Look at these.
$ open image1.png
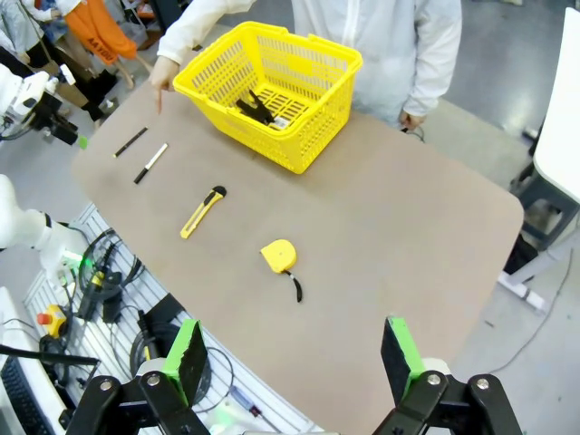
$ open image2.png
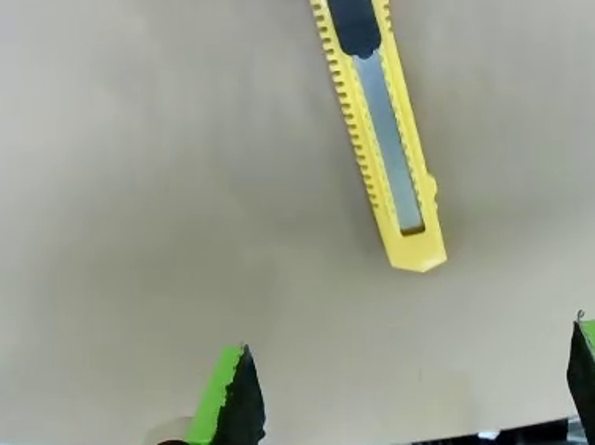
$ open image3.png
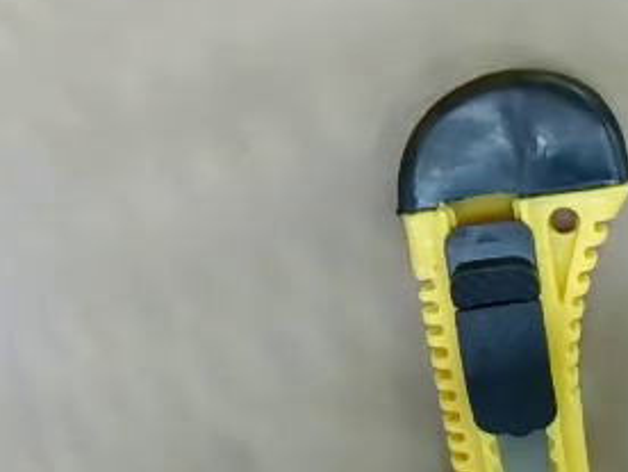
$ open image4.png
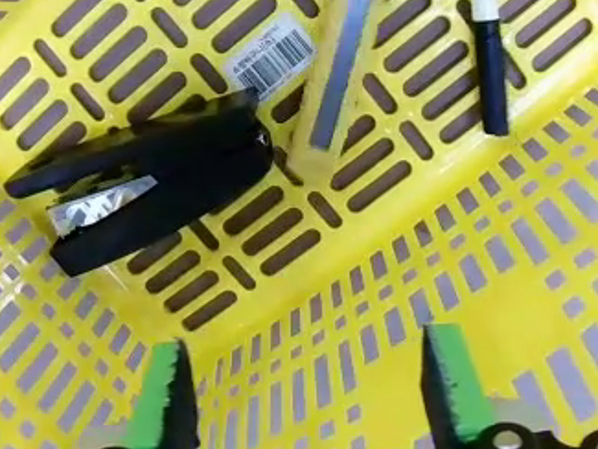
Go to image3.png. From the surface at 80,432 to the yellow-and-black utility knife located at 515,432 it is 9.3 centimeters.
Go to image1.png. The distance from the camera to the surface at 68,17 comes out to 167.6 centimeters.
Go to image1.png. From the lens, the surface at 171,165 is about 80.7 centimeters away.
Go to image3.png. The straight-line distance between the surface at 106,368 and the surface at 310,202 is 5.6 centimeters.
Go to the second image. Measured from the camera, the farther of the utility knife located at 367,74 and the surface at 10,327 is the surface at 10,327.
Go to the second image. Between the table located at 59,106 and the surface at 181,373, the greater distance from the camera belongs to the surface at 181,373.
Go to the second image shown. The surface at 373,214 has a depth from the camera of 21.3 centimeters.
